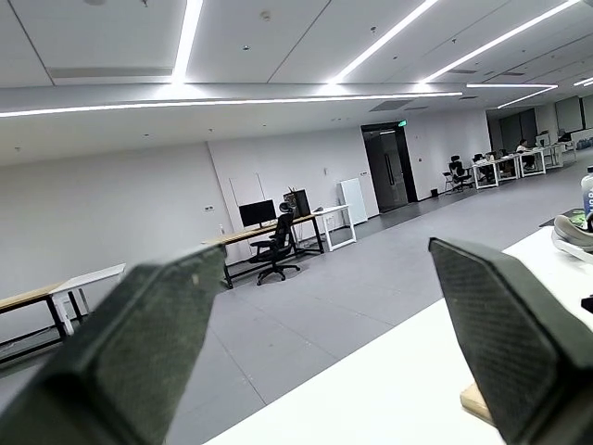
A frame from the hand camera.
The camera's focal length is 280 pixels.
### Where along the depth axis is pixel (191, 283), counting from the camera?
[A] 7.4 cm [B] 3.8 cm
[A] 7.4 cm

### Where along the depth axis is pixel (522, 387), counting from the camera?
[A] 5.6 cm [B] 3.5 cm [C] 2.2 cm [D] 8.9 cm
[A] 5.6 cm

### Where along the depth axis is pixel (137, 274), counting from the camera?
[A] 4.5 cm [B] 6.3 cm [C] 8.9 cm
[B] 6.3 cm

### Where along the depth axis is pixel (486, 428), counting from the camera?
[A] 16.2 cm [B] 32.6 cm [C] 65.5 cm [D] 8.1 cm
[B] 32.6 cm

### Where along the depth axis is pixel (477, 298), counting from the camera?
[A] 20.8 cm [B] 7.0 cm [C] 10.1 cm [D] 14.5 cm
[B] 7.0 cm

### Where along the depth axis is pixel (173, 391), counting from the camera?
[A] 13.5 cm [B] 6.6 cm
[B] 6.6 cm

